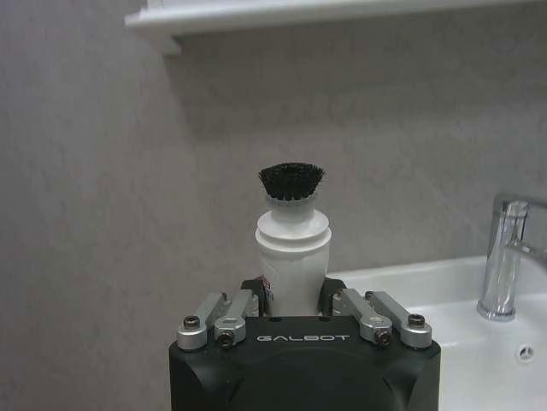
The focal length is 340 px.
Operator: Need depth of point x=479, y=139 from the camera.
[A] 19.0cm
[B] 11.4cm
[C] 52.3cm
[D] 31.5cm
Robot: [C]
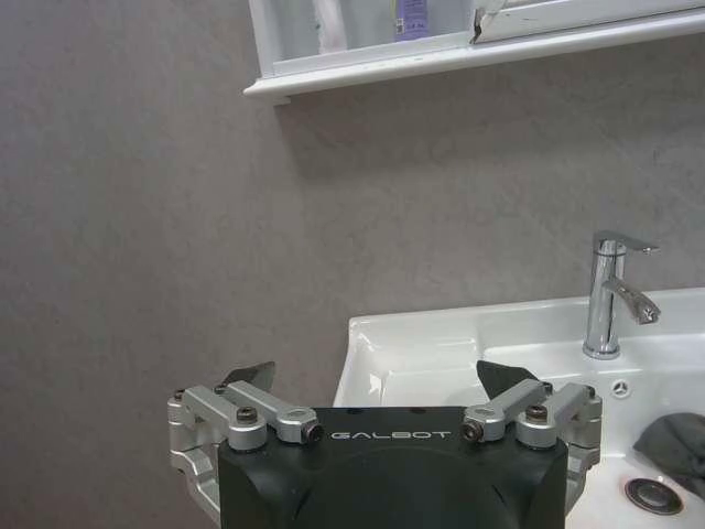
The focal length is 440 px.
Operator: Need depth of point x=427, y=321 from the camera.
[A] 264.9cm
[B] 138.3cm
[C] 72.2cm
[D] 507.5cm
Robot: [C]
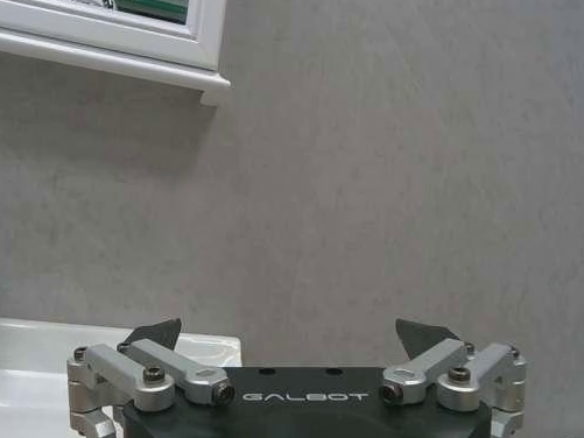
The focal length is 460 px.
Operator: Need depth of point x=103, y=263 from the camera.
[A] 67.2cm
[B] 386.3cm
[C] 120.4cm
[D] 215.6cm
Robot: [A]
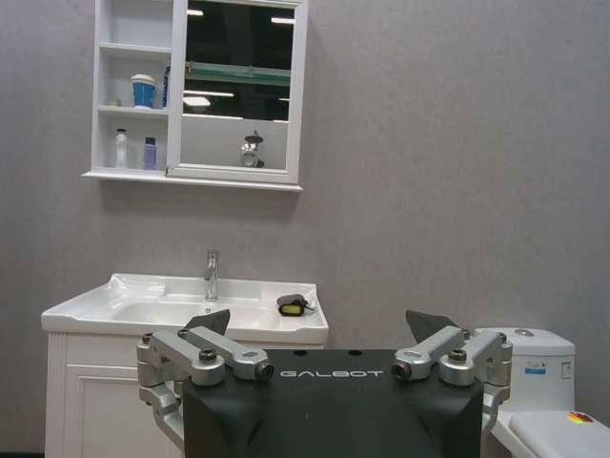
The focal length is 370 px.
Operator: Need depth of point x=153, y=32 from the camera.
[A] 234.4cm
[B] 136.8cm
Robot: [B]
